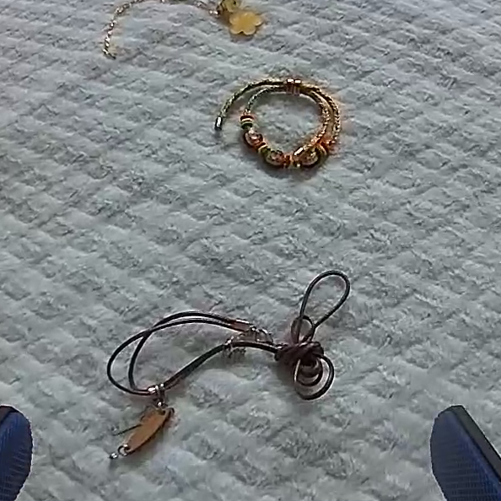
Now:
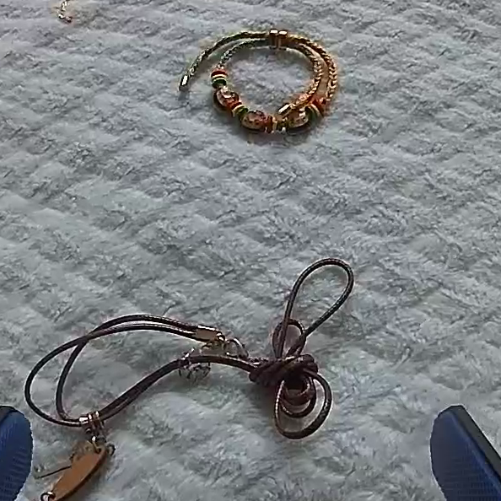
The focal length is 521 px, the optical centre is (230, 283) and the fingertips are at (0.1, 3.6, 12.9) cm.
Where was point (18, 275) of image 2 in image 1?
[91, 279]
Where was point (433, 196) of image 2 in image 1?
[411, 222]
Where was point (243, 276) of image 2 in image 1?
[268, 282]
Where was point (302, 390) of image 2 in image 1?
[313, 366]
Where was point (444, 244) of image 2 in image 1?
[418, 259]
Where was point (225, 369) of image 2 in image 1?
[256, 351]
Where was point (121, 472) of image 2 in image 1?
[179, 428]
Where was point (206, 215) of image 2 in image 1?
[239, 235]
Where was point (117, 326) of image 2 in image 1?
[175, 320]
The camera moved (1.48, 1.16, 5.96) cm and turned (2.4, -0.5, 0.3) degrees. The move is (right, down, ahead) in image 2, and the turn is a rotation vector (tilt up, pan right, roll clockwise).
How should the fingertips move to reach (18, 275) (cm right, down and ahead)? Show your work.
In image 1: (91, 279)
Lens distortion: too large to triangulate
Estimated depth ≈ 18.3 cm
Right of the camera ≈ -7.9 cm
Down from the camera ≈ -0.3 cm
Offset = (right, down, depth) − fingertips = (-7.9, -0.3, 18.3) − (0.1, 3.6, 12.9) = (-8.0, -3.9, 5.4) cm
Between the fingers? no
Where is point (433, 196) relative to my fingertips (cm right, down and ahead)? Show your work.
In image 1: (411, 222)
Lens distortion: significant, but it mostly cancels in the depth
Without the rotation = (411, 222) rotated by (-2.4, 0.5, -0.3) degrees = (415, 243)
Shift in y = 243 − 196 = 47 px
Pixels from centre = 243 − 283 = -40 px
Depth = (focal length × move down − pixels from centre × move ahead) / shift = (521 × 1.16 − (-40) × 5.96) / 47 = (604.36 − (-238.4)) / 47 = 842.76 / 47 = 17.9 cm
Right of the camera ≈ 7.4 cm
Down from the camera ≈ -3.2 cm
Offset = (right, down, depth) − fingertips = (7.4, -3.2, 17.9) − (0.1, 3.6, 12.9) = (7.3, -6.8, 5.0) cm
Between the fingers? no
